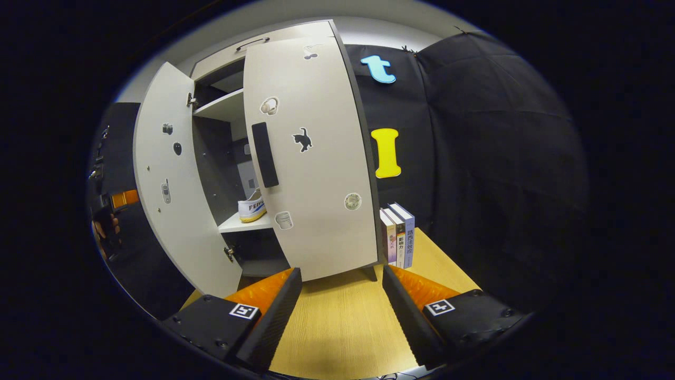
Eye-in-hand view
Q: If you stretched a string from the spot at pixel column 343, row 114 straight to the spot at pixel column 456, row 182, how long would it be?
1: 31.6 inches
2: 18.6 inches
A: 1
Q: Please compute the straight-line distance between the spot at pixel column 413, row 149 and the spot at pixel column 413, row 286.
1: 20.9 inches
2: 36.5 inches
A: 2
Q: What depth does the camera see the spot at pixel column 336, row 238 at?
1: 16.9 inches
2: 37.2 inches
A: 1
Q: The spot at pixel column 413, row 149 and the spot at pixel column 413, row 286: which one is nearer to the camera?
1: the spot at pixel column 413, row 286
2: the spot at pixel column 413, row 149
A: 1
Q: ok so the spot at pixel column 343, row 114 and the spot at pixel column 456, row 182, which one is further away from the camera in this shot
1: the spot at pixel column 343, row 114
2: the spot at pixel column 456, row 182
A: 2
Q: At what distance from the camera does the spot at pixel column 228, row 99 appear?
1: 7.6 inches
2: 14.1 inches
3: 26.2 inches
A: 2
